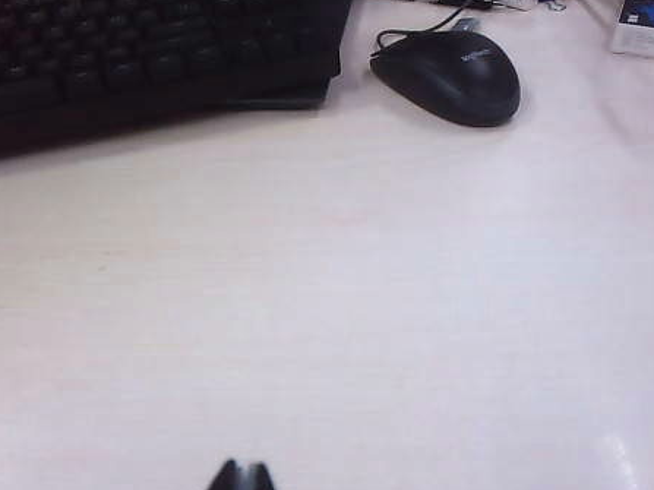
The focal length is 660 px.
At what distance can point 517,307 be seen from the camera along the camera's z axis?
285 millimetres

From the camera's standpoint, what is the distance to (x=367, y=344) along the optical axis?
0.272 meters

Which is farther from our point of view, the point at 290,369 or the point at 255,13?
the point at 255,13

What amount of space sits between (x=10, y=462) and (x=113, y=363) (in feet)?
0.163

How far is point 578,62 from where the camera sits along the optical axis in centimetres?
45.7

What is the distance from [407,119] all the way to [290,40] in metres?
0.087

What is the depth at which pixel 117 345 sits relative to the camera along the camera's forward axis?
0.274m

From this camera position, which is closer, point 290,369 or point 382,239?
point 290,369

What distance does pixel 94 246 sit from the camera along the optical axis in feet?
1.054

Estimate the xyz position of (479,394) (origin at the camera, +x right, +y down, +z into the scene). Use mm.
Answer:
(56, 55, 253)

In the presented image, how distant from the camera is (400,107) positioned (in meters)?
0.417

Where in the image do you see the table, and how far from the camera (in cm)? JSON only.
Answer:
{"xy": [312, 321], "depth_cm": 28.2}

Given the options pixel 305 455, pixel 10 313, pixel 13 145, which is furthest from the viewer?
pixel 13 145

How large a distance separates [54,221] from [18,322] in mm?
69

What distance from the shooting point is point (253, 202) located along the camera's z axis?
0.345 meters

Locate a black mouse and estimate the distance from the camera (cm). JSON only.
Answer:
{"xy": [451, 75], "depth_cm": 38.7}

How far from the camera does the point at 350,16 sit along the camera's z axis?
533mm

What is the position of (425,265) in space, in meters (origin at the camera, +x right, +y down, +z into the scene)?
(0.045, 0.009, 0.306)

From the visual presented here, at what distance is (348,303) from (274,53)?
0.183 m

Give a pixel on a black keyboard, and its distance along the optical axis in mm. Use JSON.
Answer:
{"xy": [70, 50], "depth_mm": 394}
